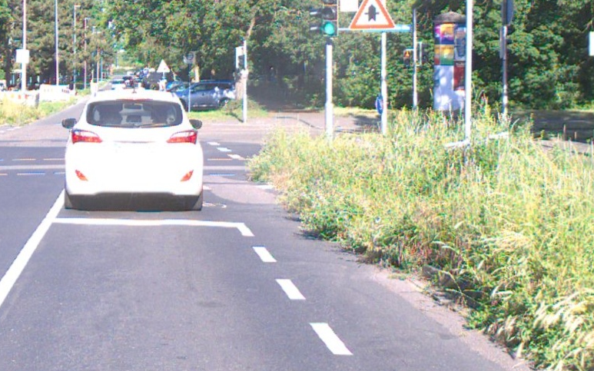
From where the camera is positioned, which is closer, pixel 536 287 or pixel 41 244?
pixel 536 287

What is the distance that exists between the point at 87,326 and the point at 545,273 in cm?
297

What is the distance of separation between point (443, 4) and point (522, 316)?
5482cm

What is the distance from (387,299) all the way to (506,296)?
1.29m

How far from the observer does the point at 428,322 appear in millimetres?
8791

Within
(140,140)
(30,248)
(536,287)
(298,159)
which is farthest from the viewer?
(298,159)

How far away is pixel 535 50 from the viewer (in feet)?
190

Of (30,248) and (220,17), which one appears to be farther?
(220,17)

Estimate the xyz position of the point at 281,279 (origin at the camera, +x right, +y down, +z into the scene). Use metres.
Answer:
(-0.14, 0.75, 10.60)

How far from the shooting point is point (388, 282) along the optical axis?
1068 cm

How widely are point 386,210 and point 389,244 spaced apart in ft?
3.48

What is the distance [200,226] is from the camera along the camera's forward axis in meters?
14.2

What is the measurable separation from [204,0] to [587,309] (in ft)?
159

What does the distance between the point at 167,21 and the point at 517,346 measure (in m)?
47.8

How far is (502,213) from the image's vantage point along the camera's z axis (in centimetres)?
926

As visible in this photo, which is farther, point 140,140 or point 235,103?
point 235,103

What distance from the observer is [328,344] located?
789cm

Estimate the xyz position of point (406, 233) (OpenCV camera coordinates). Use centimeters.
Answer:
(94, 39, 1113)

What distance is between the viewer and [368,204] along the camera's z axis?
1294 centimetres

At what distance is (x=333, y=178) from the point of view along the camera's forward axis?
14.8 metres

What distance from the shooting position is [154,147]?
14937mm

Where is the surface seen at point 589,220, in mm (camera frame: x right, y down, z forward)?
(2153, 233, 9613)

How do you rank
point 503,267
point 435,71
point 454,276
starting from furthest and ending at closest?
point 435,71
point 454,276
point 503,267
